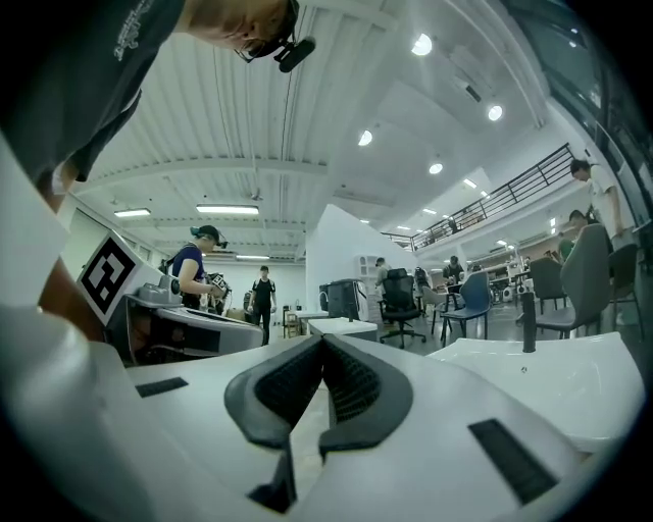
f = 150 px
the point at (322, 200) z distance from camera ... 2.669 m
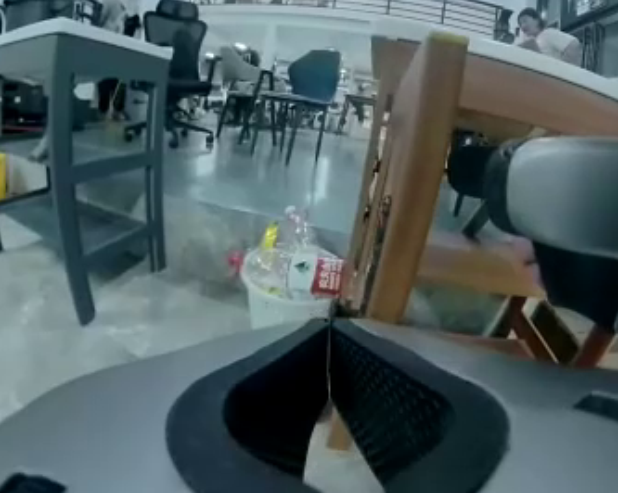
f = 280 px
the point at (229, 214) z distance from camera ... 0.903 m
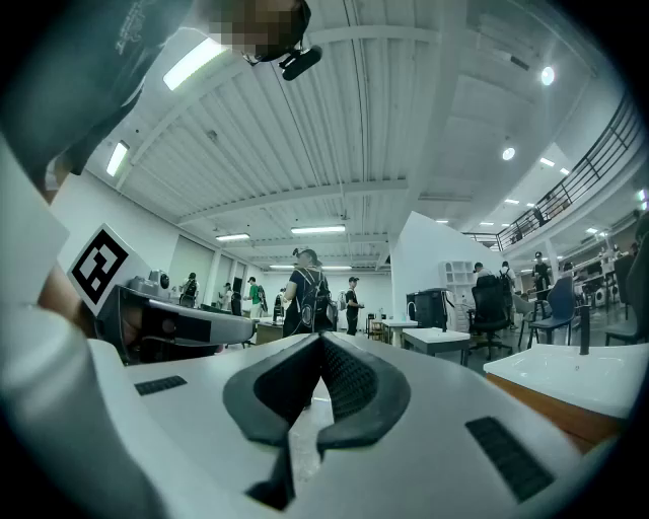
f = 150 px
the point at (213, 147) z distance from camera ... 1.644 m
